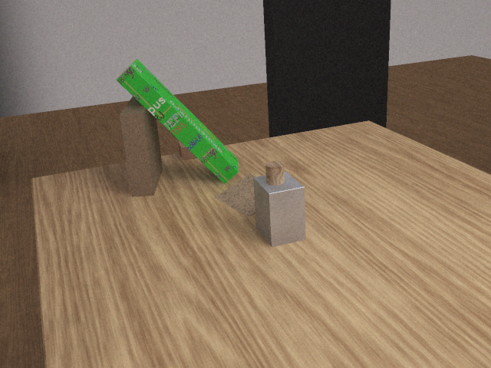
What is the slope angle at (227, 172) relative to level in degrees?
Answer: 90
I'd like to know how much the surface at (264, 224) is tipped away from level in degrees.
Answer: 90
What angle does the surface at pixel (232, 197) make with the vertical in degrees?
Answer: 73
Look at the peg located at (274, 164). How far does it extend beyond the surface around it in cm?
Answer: 2.5
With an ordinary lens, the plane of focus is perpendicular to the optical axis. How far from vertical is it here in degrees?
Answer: 22
